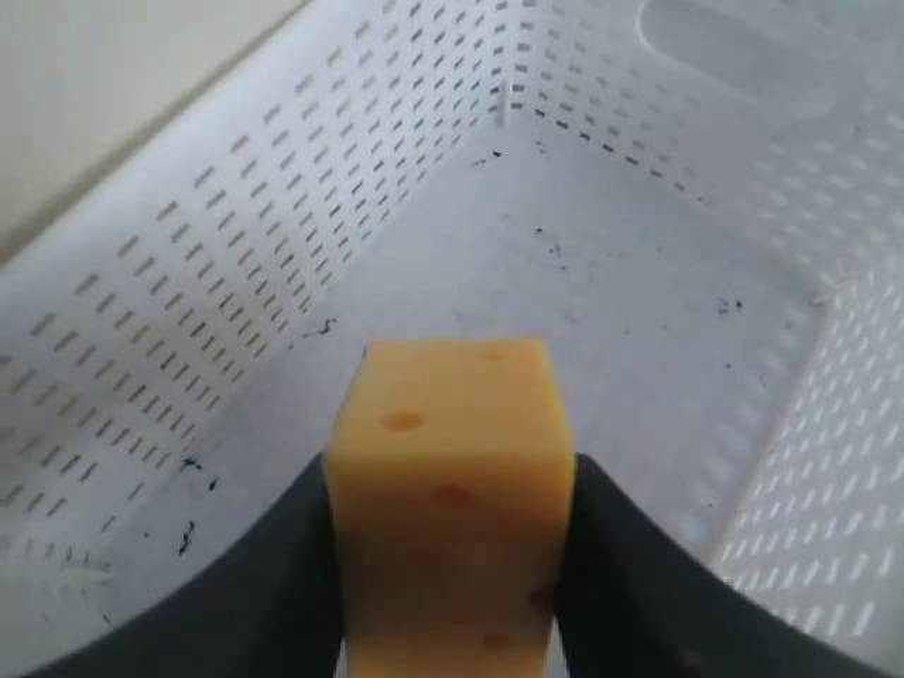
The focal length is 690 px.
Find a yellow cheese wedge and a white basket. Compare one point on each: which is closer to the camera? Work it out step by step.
Yellow cheese wedge: at (449, 458), depth: about 9.1 cm
White basket: at (654, 187), depth: about 22.3 cm
Comparison: 9.1 < 22.3
Answer: yellow cheese wedge
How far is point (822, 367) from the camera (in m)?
0.191
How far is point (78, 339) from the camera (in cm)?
13.8
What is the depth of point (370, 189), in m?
0.199
